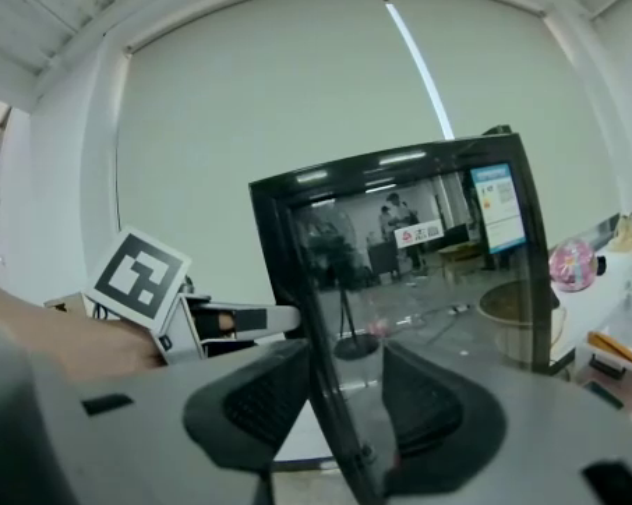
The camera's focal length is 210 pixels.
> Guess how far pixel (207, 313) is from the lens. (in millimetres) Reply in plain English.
The camera's distance to pixel (207, 313) comes out to 181 millimetres.
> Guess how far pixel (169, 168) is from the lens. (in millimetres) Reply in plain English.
The camera's distance to pixel (169, 168) comes out to 884 millimetres.
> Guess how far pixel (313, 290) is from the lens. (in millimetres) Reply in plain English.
The camera's distance to pixel (313, 290) comes out to 226 millimetres.
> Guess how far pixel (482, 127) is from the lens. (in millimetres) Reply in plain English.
The camera's distance to pixel (482, 127) comes out to 734 millimetres.
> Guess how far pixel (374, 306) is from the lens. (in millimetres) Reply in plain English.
The camera's distance to pixel (374, 306) comes out to 216 millimetres.
